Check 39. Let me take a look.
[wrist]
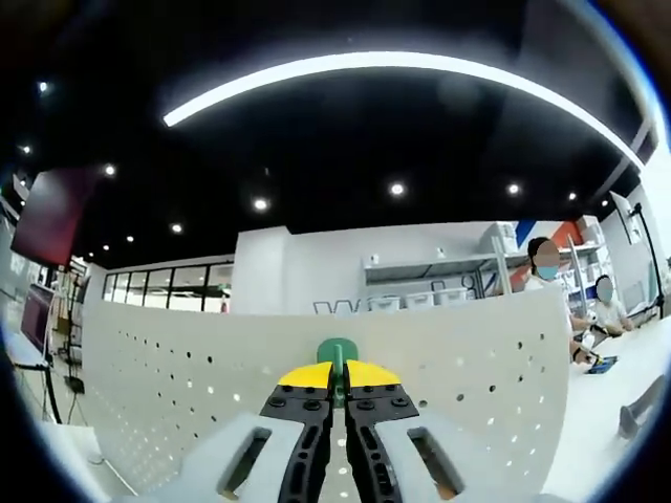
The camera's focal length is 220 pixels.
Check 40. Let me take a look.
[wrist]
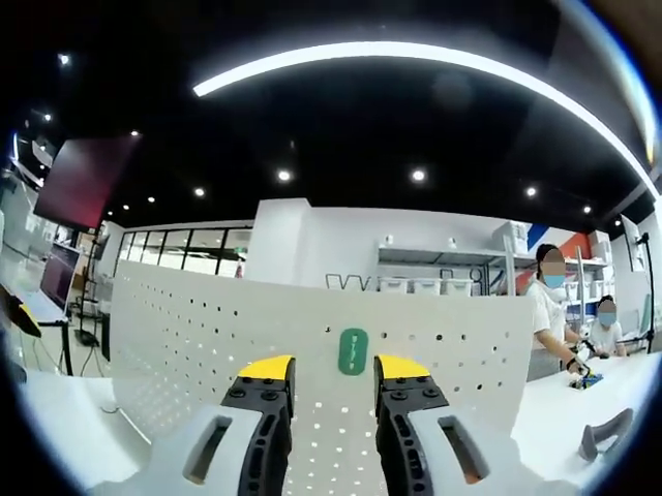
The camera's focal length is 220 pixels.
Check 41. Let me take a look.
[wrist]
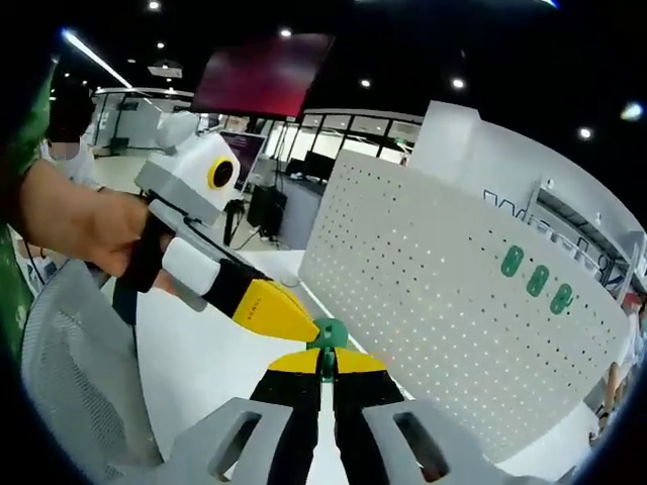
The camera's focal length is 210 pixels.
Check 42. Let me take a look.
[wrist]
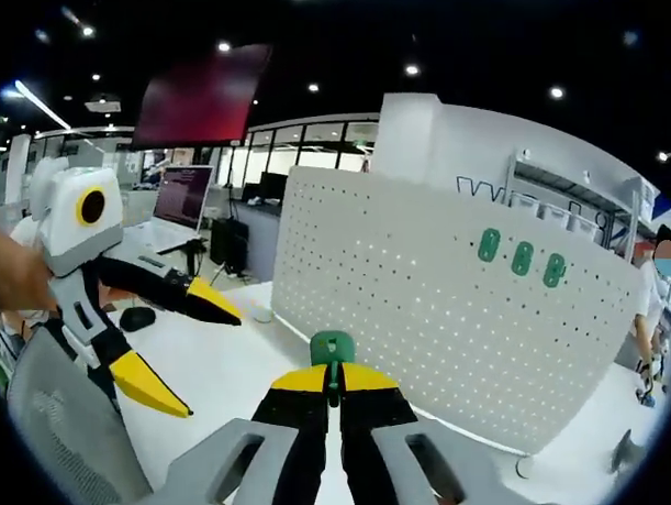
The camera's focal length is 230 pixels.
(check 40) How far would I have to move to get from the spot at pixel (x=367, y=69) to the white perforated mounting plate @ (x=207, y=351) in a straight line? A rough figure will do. ~2.2 meters
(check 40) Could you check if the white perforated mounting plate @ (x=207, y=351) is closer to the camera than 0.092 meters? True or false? False.
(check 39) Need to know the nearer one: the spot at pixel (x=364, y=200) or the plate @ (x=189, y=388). It's the plate @ (x=189, y=388).
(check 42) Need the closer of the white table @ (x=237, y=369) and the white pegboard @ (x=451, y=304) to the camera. The white pegboard is closest.
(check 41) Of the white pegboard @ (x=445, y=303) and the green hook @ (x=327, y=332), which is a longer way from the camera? The white pegboard is the farther one.
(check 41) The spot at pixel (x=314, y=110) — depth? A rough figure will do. I'd estimate 4.9 meters.
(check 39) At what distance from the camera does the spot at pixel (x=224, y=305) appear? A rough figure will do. 2.4 meters, roughly.
